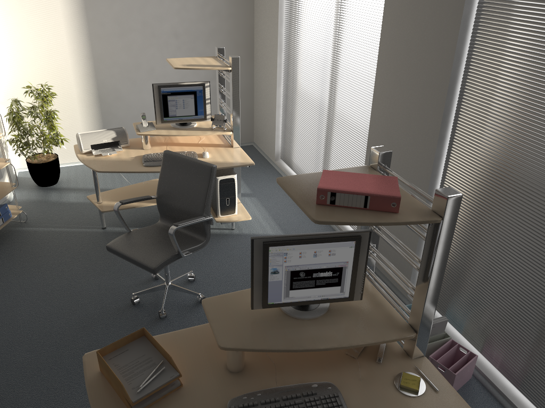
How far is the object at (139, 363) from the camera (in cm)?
198.2
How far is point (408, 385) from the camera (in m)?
2.004
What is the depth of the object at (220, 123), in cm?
440.0
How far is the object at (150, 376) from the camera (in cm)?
194.4
